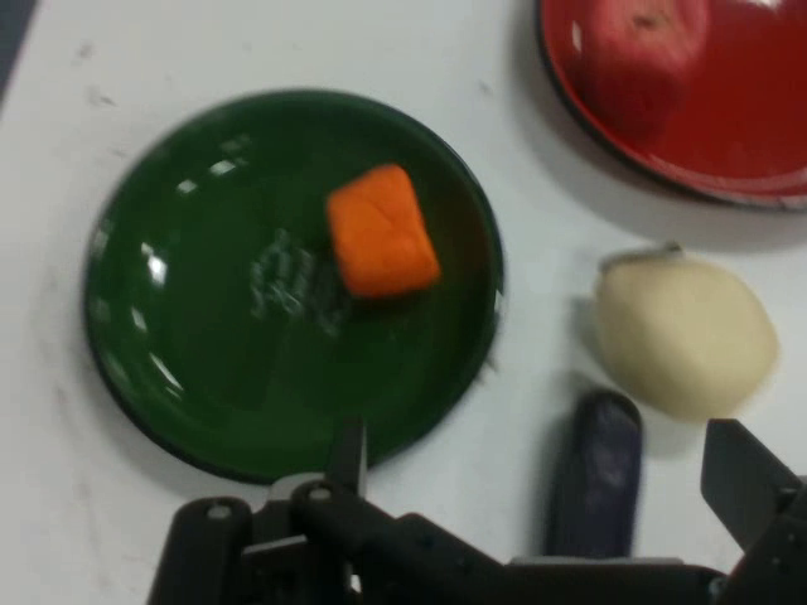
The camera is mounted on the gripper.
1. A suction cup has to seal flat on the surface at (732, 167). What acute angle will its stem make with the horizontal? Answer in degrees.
88
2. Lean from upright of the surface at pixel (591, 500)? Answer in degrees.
81
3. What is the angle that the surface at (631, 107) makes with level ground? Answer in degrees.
83
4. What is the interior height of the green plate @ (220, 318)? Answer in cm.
2.8
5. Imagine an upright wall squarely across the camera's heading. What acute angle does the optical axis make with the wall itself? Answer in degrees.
20
